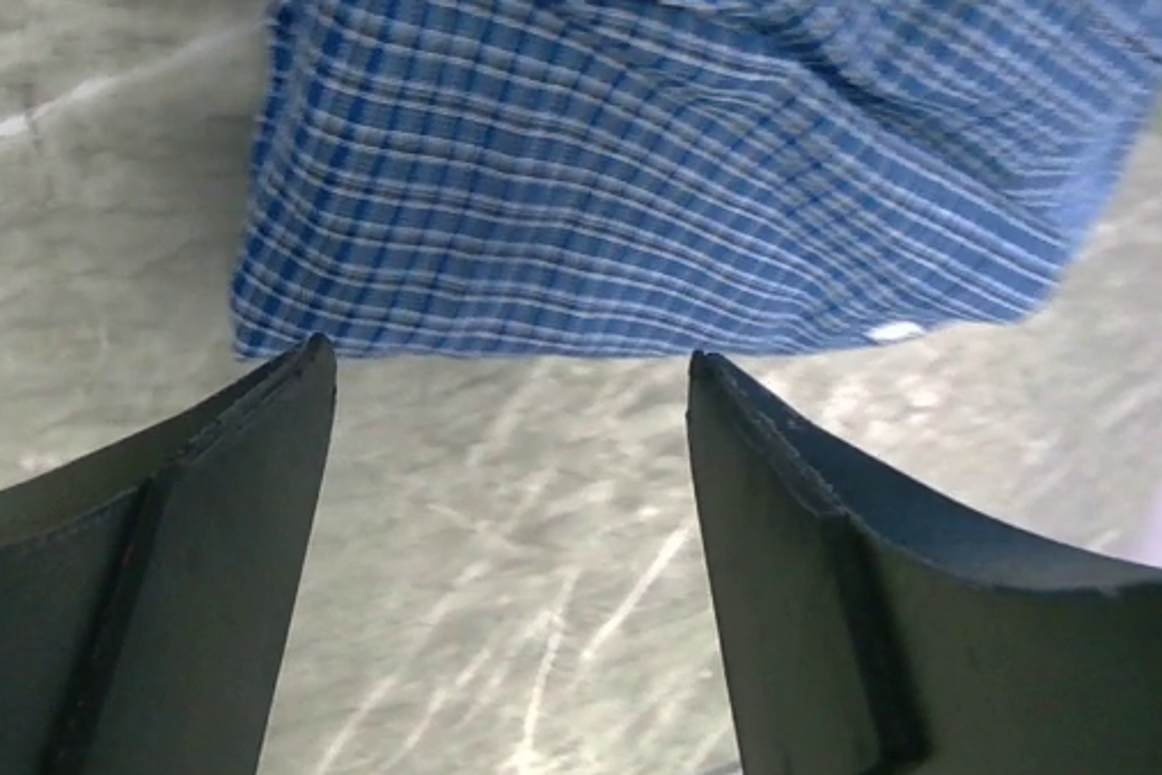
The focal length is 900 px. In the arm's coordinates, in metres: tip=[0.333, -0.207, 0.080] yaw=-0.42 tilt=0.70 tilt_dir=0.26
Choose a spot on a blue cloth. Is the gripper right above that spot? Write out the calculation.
Blue cloth: pixel (734, 26)
Where the gripper would land: (410, 275)
Gap right in the image ≈ 0.054 m
Gap up in the image ≈ 0.049 m
Image right, in the arm's axes = (cos(yaw), sin(yaw)) = (cos(-0.42), sin(-0.42)) = (0.913, -0.408)
Image up, in the arm's axes = (-sin(yaw), cos(yaw)) = (0.408, 0.913)
Move = gap right × image right + gap up × image up = 0.054 × (0.913, -0.408) + 0.049 × (0.408, 0.913) = (0.069, 0.023) m
Target = tip + move = (0.333, -0.207) + (0.069, 0.023) = (0.402, -0.184) m
Distance to move = √(0.069² + 0.023²) = 0.073 m
Lined up (within 0.02 m)? 0.073 ≥ 0.02, so no
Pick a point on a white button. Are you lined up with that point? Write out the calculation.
White button: pixel (892, 333)
Where the gripper would land: (410, 275)
Gap right in the image ≈ 0.122 m
Gap up in the image ≈ -0.038 m
Image right, in the arm's axes = (cos(yaw), sin(yaw)) = (cos(-0.42), sin(-0.42)) = (0.913, -0.408)
Image up, in the arm's axes = (-sin(yaw), cos(yaw)) = (0.408, 0.913)
Move = gap right × image right + gap up × image up = 0.122 × (0.913, -0.408) + (-0.038) × (0.408, 0.913) = (0.096, -0.084) m
Target = tip + move = (0.333, -0.207) + (0.096, -0.084) = (0.429, -0.291) m
Distance to move = √(0.096² + (-0.084)²) = 0.128 m
Lined up (within 0.02 m)? 0.128 ≥ 0.02, so no
